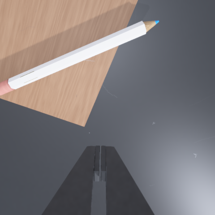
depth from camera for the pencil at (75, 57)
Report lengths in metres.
0.143 meters.

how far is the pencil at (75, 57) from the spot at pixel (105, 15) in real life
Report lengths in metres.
0.040 meters.

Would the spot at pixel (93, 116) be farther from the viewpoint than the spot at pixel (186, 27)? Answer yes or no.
Yes.

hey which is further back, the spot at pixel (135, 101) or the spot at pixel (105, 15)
The spot at pixel (135, 101).

